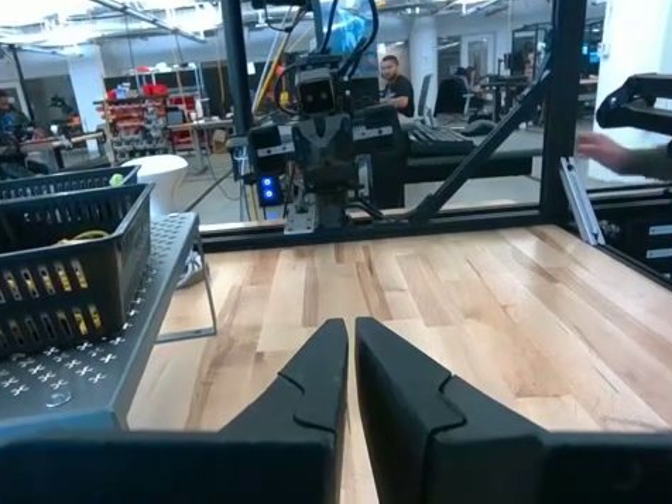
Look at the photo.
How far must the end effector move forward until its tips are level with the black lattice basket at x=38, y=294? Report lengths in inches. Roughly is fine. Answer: 4 in
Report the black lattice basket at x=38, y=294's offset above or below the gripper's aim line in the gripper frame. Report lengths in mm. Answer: Down 35 mm
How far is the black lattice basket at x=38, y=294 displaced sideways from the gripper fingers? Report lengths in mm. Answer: Left 138 mm
